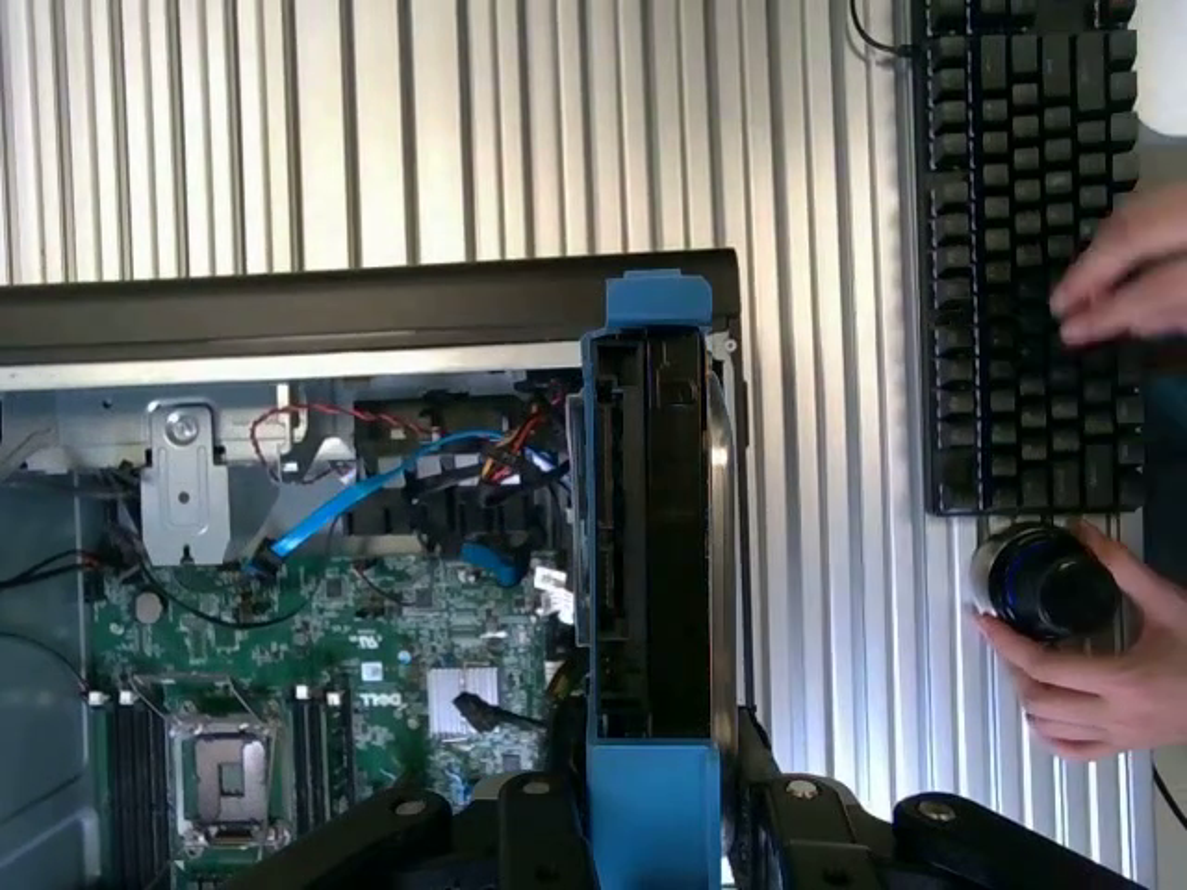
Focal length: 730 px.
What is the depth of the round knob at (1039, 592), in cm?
43.1
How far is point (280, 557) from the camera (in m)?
0.353
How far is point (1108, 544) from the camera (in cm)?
42.0
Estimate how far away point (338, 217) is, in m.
0.492
